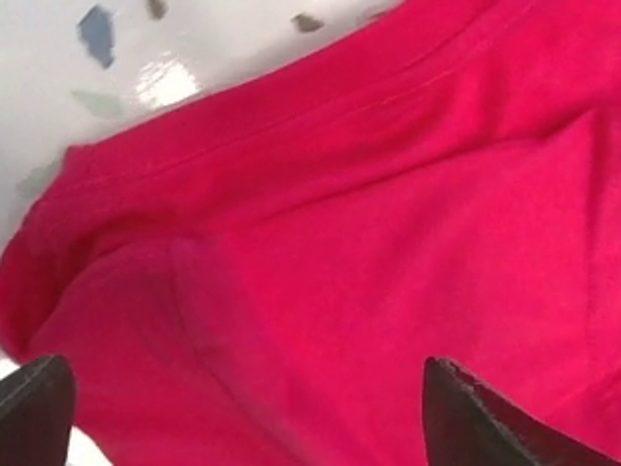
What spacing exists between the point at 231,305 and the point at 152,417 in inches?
1.58

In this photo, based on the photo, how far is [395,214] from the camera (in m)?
0.242

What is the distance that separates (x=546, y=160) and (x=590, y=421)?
9.9cm

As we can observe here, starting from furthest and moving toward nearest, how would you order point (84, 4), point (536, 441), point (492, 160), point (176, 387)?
point (492, 160) > point (176, 387) > point (84, 4) > point (536, 441)

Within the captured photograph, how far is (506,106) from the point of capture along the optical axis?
251mm

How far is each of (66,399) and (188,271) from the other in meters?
0.077

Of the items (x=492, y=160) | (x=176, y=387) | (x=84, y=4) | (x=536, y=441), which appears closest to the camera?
(x=536, y=441)

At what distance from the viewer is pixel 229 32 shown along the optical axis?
0.220 metres

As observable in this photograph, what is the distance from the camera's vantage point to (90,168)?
0.208m

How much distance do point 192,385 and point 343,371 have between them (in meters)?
0.049

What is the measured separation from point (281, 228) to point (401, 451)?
0.287ft

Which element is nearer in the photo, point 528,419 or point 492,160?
point 528,419

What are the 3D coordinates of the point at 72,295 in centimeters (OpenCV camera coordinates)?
(-6.4, 1.7, 20.7)

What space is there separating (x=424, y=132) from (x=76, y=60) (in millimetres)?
105

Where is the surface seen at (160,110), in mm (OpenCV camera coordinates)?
(-42, -34, 216)

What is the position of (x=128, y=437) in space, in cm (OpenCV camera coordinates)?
(-5.3, 5.9, 22.3)

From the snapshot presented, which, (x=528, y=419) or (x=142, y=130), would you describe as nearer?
(x=528, y=419)

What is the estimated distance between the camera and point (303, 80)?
22.2 centimetres

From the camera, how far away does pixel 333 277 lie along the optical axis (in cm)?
23.9

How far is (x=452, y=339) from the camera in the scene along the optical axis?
0.258m

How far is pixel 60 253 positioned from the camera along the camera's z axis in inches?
8.19

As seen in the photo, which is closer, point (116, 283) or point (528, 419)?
point (528, 419)

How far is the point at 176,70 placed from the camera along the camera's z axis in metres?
0.216
